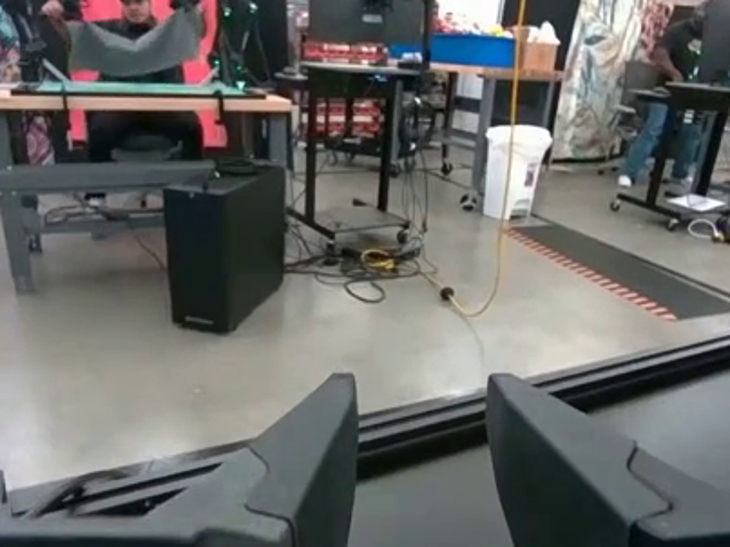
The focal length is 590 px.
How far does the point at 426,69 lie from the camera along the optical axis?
289.9cm

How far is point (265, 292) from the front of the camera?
2491 mm

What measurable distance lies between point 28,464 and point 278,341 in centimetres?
91.7

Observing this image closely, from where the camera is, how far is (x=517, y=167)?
358.2 centimetres

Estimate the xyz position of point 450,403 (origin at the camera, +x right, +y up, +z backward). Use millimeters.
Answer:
(58, -89, -397)

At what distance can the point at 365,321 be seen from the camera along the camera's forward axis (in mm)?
2388

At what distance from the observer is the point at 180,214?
206.1cm

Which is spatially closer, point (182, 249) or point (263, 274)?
point (182, 249)

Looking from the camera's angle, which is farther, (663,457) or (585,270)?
(585,270)

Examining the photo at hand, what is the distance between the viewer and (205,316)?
87.17 inches

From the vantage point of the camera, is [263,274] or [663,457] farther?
[263,274]

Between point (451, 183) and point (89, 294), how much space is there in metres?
2.981

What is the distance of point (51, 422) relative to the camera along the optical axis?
5.488ft

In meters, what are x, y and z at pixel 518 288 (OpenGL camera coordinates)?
(0.735, -0.075, -2.798)

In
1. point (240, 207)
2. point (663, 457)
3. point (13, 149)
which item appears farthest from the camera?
point (13, 149)

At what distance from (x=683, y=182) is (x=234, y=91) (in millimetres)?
3461

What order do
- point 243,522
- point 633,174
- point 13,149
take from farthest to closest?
point 633,174, point 13,149, point 243,522

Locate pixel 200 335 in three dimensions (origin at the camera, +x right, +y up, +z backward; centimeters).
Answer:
(-61.7, -23.5, -219.5)

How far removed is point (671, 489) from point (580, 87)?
18.062ft

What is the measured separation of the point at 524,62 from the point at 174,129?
6.973 ft

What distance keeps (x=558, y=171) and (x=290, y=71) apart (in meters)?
3.222

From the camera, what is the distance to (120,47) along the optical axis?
2.226 meters

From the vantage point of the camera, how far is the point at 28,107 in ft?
6.646
